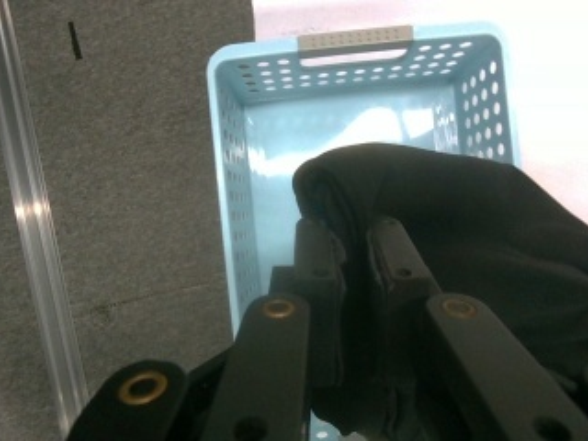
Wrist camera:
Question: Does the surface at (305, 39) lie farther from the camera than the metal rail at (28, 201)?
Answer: no

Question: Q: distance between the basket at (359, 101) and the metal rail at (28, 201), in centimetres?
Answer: approx. 94.4 cm

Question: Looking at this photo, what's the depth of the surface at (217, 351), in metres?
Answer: approx. 1.003 m

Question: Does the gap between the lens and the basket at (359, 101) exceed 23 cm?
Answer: yes

